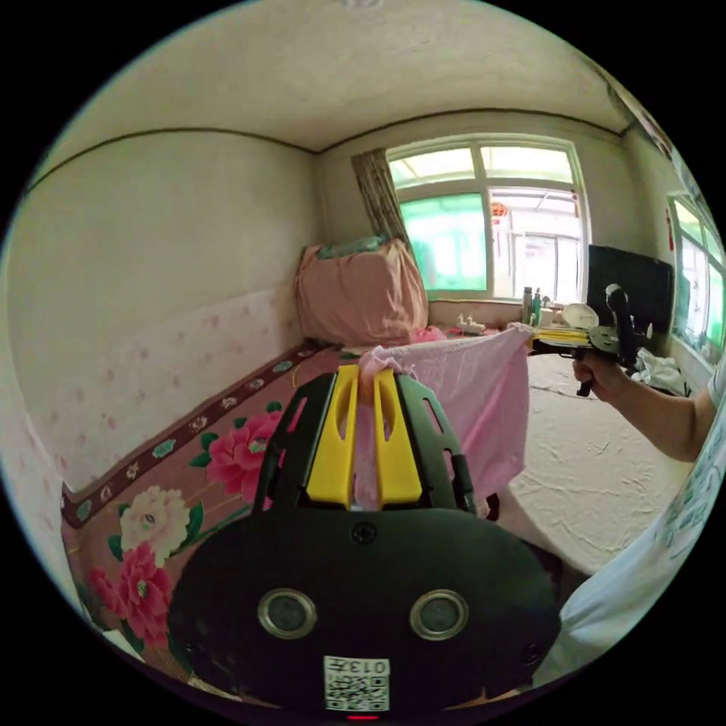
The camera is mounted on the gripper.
Q1. Quick one: depth of the spot at x=316, y=544?
A) 1.1 inches B) 0.5 inches C) 0.7 inches D) 1.7 inches
A1. D) 1.7 inches

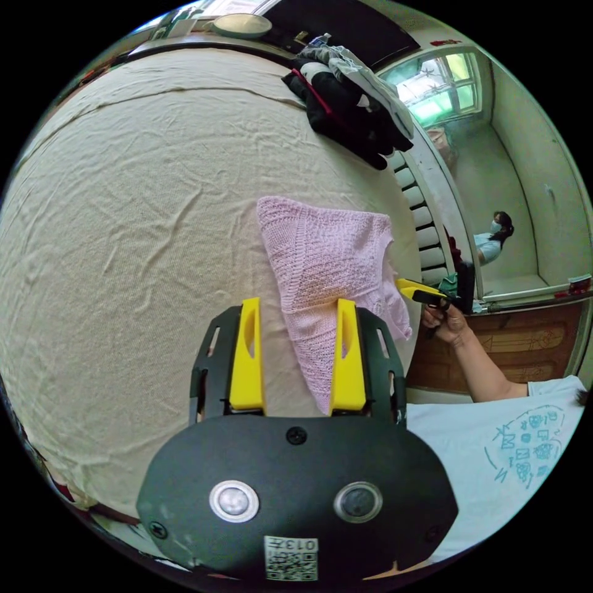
Q2. Quick one: depth of the spot at x=401, y=160?
A) 27.5 inches B) 41.2 inches
A2. A) 27.5 inches

